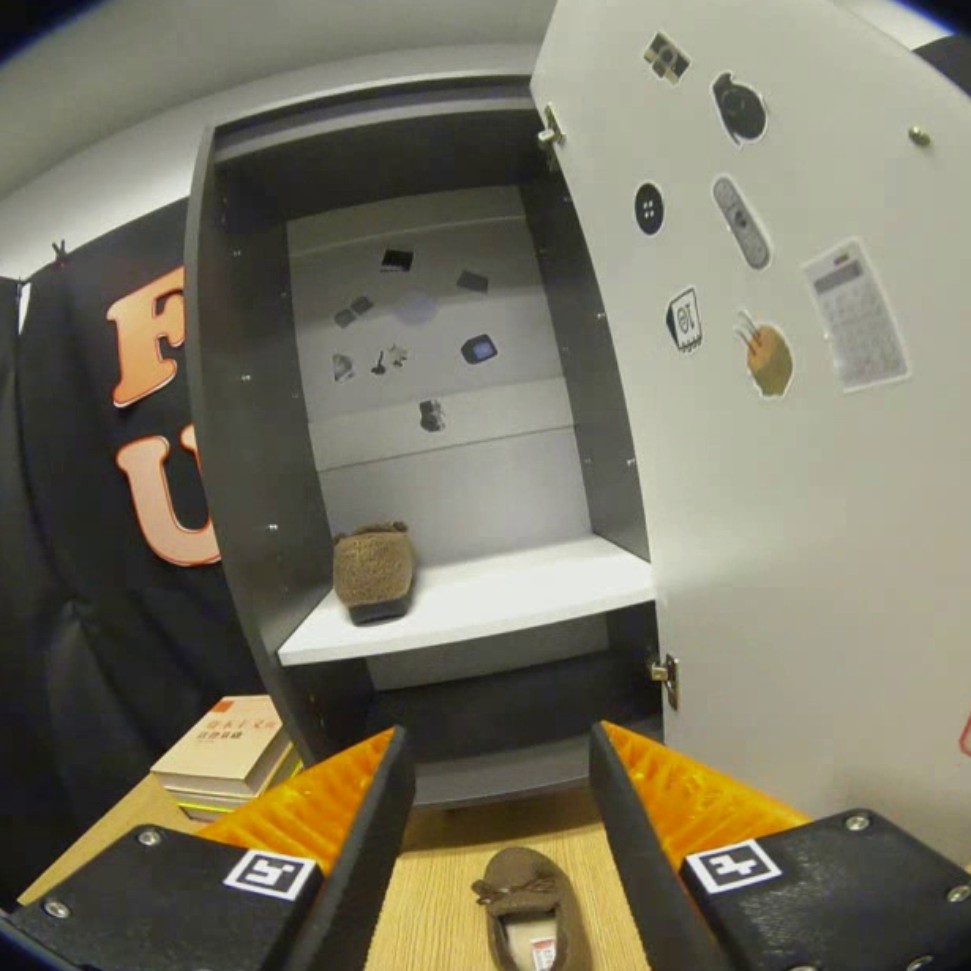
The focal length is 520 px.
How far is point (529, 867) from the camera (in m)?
0.316
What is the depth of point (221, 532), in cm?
36.3
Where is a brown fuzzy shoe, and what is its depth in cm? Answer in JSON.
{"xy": [371, 551], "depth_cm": 42.8}
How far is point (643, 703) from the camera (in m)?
0.495
